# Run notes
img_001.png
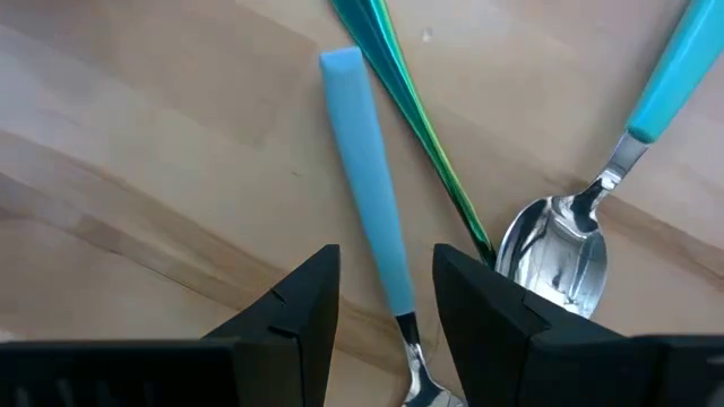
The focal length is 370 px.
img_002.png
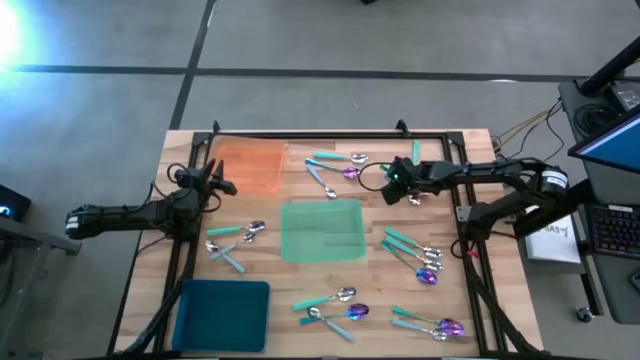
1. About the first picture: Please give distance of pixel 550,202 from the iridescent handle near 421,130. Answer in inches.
2.1 in
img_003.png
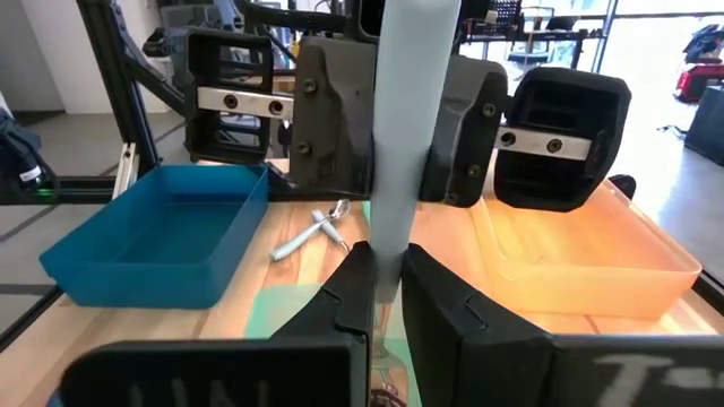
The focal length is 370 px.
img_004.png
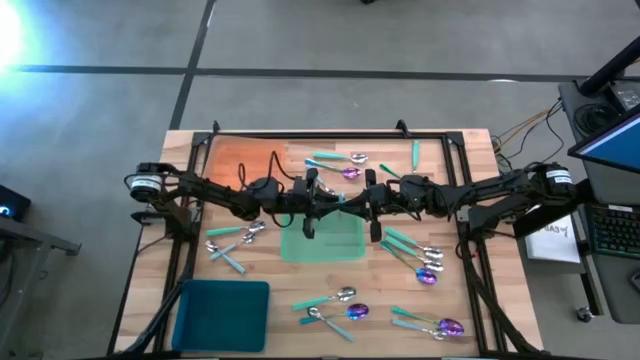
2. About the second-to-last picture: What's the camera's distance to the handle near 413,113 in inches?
3.0 in
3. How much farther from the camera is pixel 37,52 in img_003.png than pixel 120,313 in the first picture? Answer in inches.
144.5 in
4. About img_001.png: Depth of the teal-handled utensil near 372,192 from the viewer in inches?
4.9 in
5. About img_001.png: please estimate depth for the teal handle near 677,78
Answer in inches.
4.9 in
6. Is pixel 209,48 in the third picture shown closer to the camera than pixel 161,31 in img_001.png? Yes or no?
No
